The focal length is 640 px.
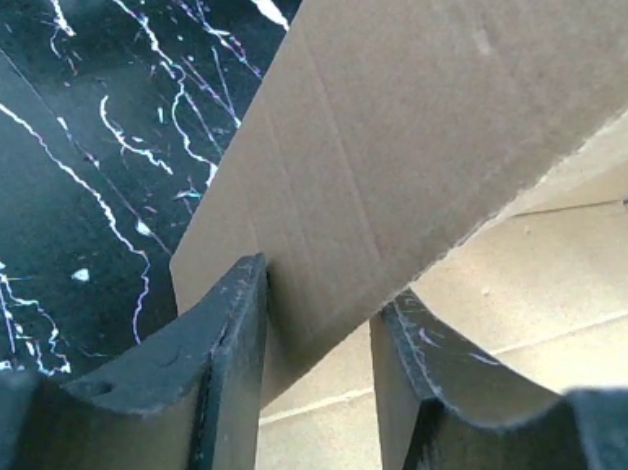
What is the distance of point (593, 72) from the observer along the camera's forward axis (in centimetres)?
7.3

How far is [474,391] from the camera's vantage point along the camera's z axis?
7.9 centimetres

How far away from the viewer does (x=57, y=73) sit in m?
0.235

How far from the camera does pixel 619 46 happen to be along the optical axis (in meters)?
0.070

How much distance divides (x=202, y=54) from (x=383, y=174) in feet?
0.617

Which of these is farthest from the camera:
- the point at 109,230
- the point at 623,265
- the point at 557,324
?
the point at 623,265

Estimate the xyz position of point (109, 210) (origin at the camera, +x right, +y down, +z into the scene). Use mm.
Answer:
(-70, -9, 218)

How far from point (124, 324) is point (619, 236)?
252mm

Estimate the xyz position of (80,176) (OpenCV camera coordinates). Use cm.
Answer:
(-8.0, -2.0, 21.9)

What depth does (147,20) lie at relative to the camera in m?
0.267

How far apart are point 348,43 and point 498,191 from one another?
4.2cm

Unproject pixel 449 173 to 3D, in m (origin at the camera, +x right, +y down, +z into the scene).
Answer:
(0.020, -0.009, 0.094)

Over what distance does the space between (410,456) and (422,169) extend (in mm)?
42

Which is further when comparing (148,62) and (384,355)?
(148,62)

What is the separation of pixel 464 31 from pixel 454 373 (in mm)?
47

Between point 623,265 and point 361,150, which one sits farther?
point 623,265

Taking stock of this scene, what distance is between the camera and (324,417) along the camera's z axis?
0.704 feet

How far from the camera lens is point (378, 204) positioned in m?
0.108

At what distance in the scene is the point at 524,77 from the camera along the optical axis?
81mm

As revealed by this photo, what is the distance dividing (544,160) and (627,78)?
0.048ft

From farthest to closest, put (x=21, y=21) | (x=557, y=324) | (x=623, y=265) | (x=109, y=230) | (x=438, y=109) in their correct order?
(x=623, y=265), (x=557, y=324), (x=21, y=21), (x=109, y=230), (x=438, y=109)

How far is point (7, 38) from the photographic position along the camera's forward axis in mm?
232

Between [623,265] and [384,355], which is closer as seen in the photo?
[384,355]
